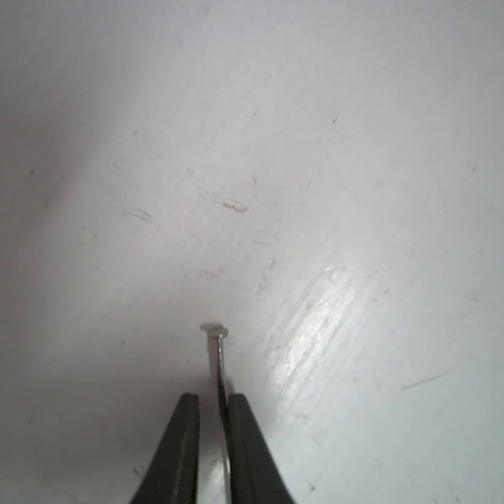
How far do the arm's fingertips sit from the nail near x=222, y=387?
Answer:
approximately 16 millimeters
